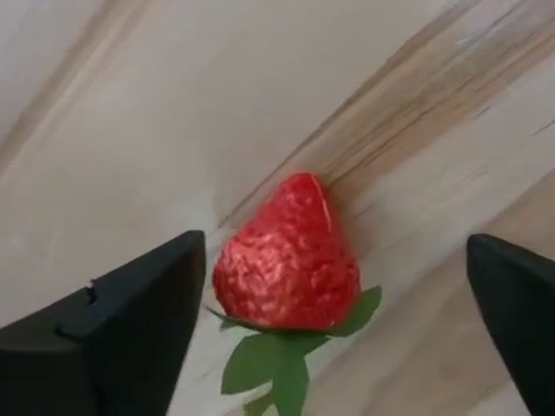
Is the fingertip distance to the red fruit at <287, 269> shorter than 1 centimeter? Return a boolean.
false
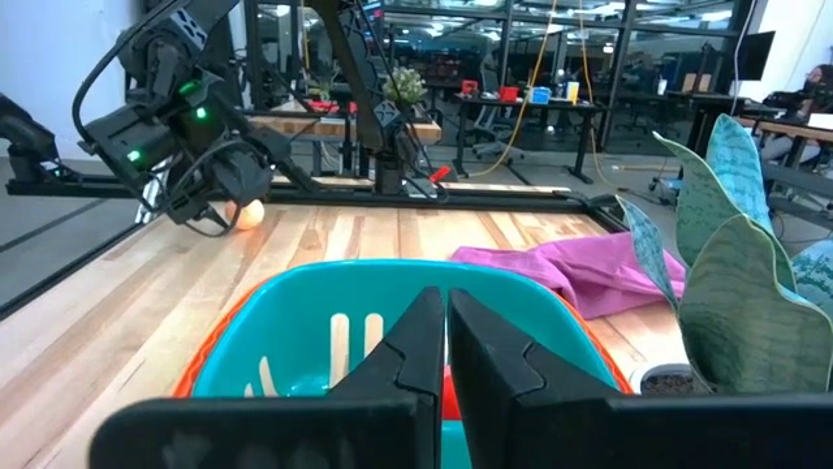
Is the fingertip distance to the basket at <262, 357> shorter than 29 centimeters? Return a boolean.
true
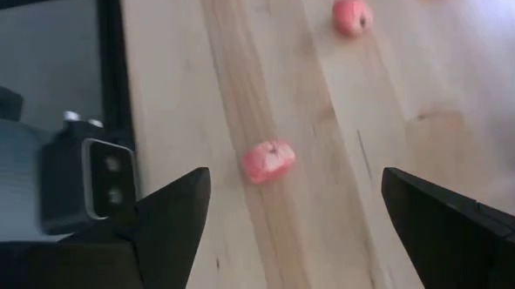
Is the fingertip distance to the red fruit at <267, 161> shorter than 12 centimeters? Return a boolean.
true
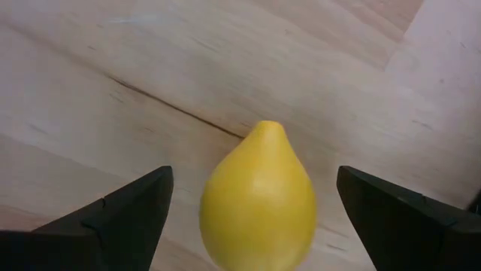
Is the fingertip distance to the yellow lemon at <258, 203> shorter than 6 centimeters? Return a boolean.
true
